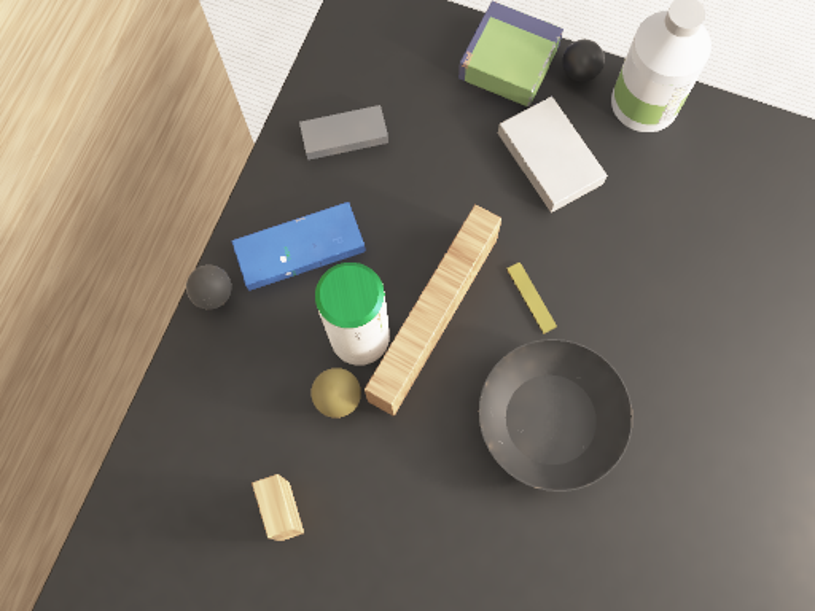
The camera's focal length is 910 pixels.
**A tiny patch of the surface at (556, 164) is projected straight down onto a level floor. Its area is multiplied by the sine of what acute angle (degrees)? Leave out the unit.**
90

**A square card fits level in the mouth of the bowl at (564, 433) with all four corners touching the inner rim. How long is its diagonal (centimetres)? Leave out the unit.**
13

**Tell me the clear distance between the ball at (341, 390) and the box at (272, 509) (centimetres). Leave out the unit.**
6

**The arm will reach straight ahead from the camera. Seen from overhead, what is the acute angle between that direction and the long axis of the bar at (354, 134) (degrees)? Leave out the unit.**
80

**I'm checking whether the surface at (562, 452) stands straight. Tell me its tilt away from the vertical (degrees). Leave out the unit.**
90

